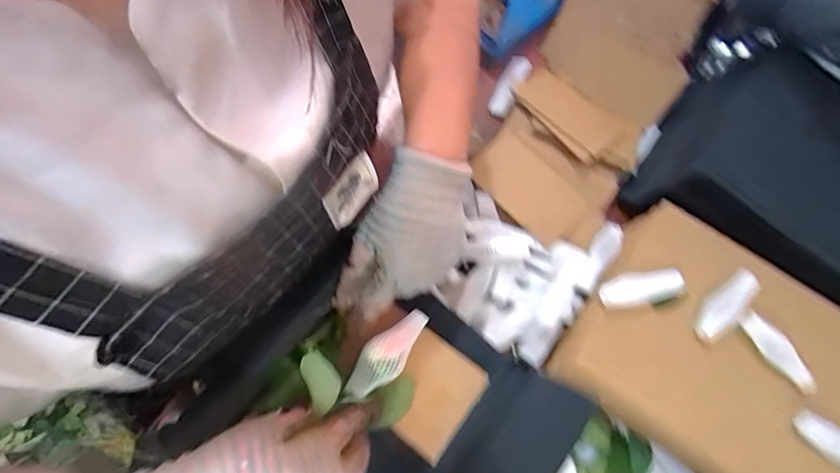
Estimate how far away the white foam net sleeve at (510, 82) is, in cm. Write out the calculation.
Edge pixels: (524, 56), (492, 116)
Real size ≈ 9.2 cm
Size in the image = √((524 - 492)² + (116 - 56)²) = 68 px
Focal length ≈ 420 px
Distance = focal length × real size / size in the image = 420 × 9.2 / 68 = 56.8 cm
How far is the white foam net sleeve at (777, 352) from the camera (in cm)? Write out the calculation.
Edge pixels: (744, 316), (816, 389)
Real size ≈ 10.1 cm
Size in the image = √((816 - 744)² + (389 - 316)²) = 103 px
Distance = focal length × real size / size in the image = 420 × 10.1 / 103 = 41.2 cm
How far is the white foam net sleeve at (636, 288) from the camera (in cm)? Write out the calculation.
Edge pixels: (598, 296), (684, 280)
Real size ≈ 9.1 cm
Size in the image = √((684 - 598)² + (296 - 280)²) = 87 px
Distance = focal length × real size / size in the image = 420 × 9.1 / 87 = 43.9 cm
